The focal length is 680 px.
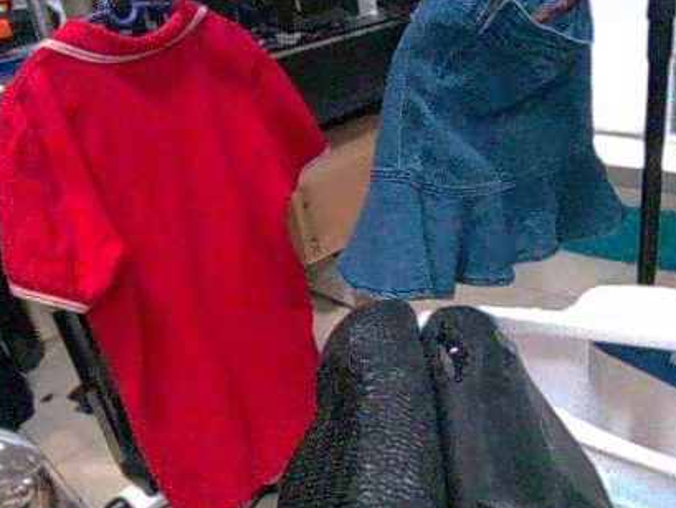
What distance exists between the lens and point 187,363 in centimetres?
84.4

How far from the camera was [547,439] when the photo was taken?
65mm

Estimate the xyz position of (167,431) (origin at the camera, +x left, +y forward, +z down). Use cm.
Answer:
(21.8, 85.1, 22.7)

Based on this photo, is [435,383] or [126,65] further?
[126,65]

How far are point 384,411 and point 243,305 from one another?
0.829 metres

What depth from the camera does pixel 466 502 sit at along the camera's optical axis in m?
0.059

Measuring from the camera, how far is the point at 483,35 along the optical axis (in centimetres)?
66.3

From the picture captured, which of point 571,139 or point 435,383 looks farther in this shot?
point 571,139

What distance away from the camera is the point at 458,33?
0.659 m

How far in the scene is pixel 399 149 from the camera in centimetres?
65.8

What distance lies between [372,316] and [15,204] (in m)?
0.676

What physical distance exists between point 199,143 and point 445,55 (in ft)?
1.051

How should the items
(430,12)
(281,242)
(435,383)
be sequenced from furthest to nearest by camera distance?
(281,242) → (430,12) → (435,383)

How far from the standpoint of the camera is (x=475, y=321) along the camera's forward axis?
0.086 metres

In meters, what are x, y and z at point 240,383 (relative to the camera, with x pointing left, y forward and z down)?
(0.132, 0.903, 0.175)

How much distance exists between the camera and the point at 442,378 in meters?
0.074

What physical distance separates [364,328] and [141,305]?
2.449 ft

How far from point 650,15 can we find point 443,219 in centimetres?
31.5

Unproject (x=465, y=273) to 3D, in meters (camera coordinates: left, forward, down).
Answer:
(-0.146, 0.763, 0.023)

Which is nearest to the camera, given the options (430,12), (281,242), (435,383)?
(435,383)

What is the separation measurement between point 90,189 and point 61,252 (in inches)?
2.87

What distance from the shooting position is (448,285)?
0.711 metres
